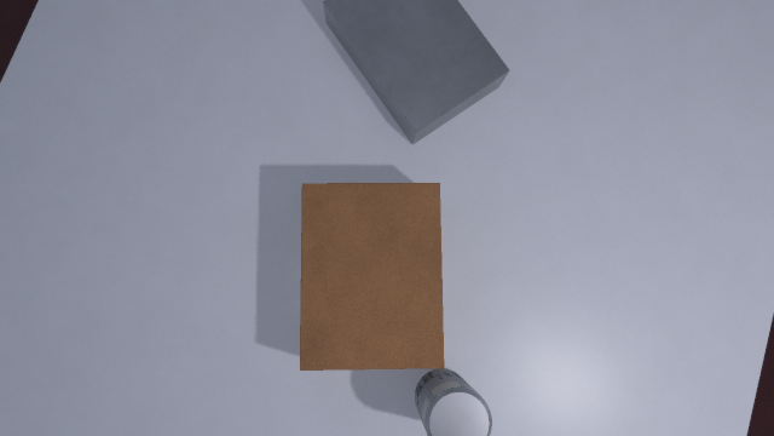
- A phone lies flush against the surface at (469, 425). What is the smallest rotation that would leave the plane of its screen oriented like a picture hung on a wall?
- ~90 degrees
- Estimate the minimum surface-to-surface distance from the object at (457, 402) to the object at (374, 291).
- ~1.3 cm
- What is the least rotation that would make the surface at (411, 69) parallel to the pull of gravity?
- ~90 degrees
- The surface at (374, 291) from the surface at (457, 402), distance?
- ~14.0 cm
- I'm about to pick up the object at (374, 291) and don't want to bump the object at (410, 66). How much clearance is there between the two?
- ~6.6 cm
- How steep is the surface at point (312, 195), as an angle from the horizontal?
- ~0 degrees
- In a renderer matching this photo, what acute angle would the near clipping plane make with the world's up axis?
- ~82 degrees
